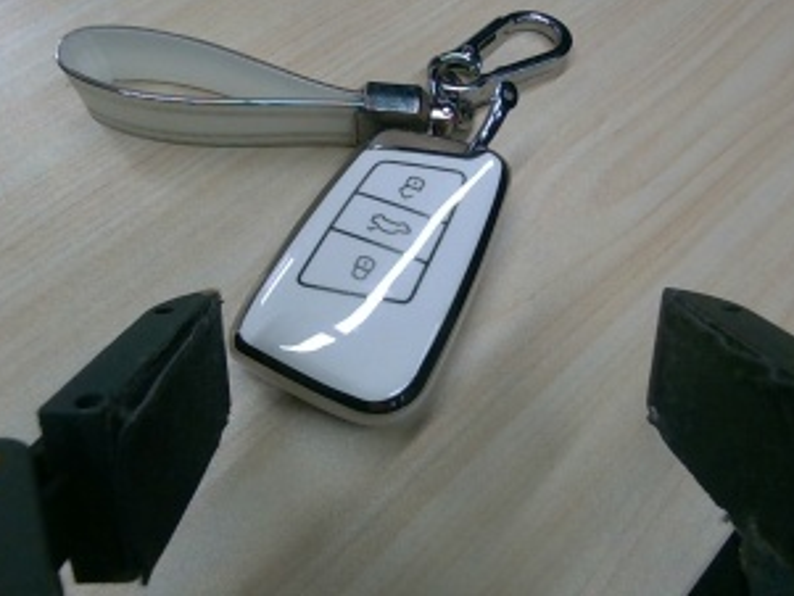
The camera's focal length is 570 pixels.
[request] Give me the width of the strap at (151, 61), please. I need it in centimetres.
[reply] 2.2 centimetres.
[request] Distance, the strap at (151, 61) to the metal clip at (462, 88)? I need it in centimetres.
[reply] 8.2 centimetres.
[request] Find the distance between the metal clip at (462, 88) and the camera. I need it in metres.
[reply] 0.146 metres.
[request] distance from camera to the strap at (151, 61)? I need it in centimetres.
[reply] 15.0 centimetres.
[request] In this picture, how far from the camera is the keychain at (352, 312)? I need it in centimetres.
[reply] 11.1 centimetres.
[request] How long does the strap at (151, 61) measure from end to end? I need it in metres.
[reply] 0.077 metres.
